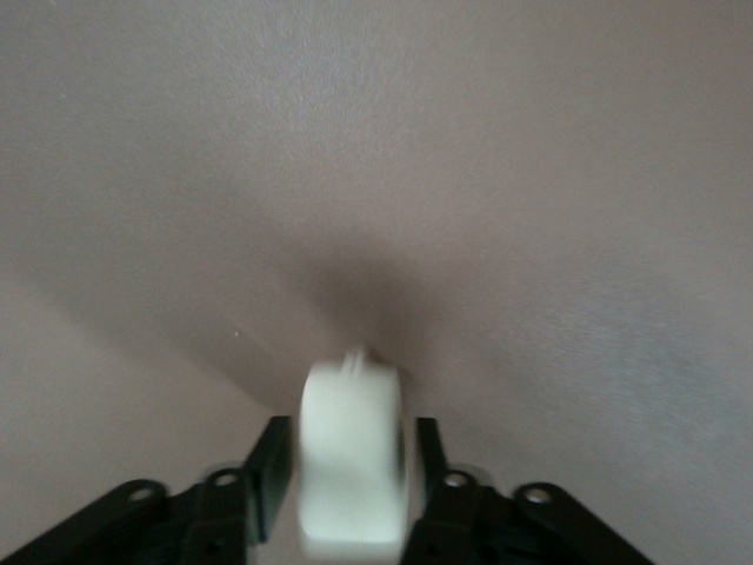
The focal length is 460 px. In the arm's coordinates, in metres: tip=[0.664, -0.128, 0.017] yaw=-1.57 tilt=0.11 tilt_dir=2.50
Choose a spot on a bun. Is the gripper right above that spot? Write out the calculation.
Bun: at (350, 424)
Going straight down, the gripper lands at: (351, 460)
Error right in the image ≈ 0.003 m
Error up in the image ≈ 0.024 m
Image right, in the arm's axes = (cos(yaw), sin(yaw)) = (cos(-1.57), sin(-1.57)) = (0.001, -1.000)
Image up, in the arm's axes = (-sin(yaw), cos(yaw)) = (1.000, 0.001)
Move = error right × image right + error up × image up = 0.003 × (0.001, -1.000) + 0.024 × (1.000, 0.001) = (0.024, -0.003) m
Target = tip + move = (0.664, -0.128) + (0.024, -0.003) = (0.688, -0.131) m
Distance to move = √(0.024² + (-0.003)²) = 0.024 m
Lined up (within 0.02 m)? 0.024 ≥ 0.02, so no
